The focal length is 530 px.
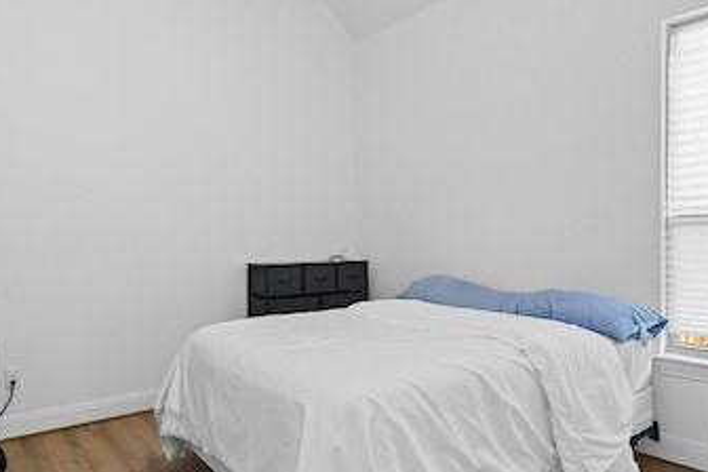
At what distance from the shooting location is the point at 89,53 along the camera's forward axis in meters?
3.51

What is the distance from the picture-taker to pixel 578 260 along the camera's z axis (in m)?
3.19

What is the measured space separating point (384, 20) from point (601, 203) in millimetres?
2496

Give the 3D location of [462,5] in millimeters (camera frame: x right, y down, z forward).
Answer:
(797, -1683, 3939)

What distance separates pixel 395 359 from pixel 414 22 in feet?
10.7

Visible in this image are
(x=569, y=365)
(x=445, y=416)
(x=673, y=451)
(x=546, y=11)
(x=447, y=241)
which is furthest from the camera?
(x=447, y=241)

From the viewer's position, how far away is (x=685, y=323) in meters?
2.78

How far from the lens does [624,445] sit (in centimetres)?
221

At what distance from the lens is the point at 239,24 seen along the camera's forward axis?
4202 millimetres

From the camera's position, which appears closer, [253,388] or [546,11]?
[253,388]

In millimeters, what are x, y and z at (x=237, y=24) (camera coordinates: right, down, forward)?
(-901, -1633, 4191)

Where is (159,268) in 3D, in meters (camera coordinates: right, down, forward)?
(-1.37, 0.23, 3.78)

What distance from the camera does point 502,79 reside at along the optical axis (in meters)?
3.66

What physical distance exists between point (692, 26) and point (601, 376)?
190 cm

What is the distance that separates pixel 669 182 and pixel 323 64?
9.75 feet

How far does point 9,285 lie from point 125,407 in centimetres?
108

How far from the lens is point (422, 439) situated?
1.66 m

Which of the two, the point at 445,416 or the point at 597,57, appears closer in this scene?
the point at 445,416

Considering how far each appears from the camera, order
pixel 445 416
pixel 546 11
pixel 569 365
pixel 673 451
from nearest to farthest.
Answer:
pixel 445 416, pixel 569 365, pixel 673 451, pixel 546 11

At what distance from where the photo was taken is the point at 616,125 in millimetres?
3028

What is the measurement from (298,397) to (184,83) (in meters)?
2.91

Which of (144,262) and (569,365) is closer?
(569,365)

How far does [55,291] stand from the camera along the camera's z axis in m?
3.37
